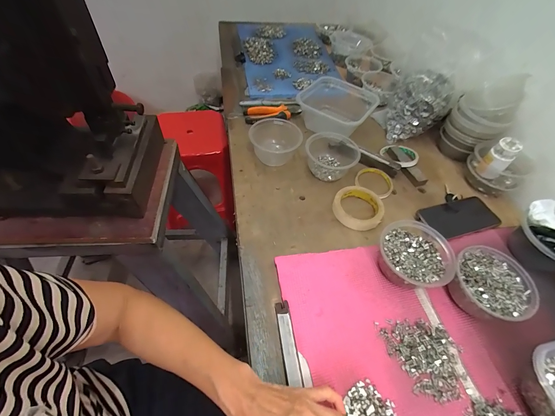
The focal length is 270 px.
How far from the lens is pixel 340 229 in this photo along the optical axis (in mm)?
524

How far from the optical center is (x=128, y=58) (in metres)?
0.861

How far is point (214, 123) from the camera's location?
1.066m

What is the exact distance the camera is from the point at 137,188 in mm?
651

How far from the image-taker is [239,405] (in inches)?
11.65

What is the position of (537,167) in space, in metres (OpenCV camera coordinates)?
(0.532, -0.082, 0.555)

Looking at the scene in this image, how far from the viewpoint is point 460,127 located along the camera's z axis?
2.049ft

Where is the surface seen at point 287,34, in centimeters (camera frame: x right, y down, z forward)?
(3.6, -64.9, 101.6)

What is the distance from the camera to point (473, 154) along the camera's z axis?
608mm

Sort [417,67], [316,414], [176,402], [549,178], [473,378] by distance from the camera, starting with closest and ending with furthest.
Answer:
[316,414] → [473,378] → [176,402] → [549,178] → [417,67]

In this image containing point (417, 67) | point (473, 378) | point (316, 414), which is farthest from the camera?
point (417, 67)

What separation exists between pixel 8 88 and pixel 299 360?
55.1cm

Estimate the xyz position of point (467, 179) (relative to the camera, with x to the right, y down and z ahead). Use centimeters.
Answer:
(43.6, -6.5, 62.3)

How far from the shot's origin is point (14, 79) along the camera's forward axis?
0.363m

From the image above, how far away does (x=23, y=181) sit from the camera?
0.520 m

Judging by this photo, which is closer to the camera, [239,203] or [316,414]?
[316,414]

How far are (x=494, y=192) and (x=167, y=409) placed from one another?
2.571ft

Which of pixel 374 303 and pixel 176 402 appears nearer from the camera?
pixel 374 303

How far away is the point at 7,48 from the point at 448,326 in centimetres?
71.2

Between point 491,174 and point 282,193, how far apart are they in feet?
1.455

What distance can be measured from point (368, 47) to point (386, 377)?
3.040 ft

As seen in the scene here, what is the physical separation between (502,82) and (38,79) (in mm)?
821
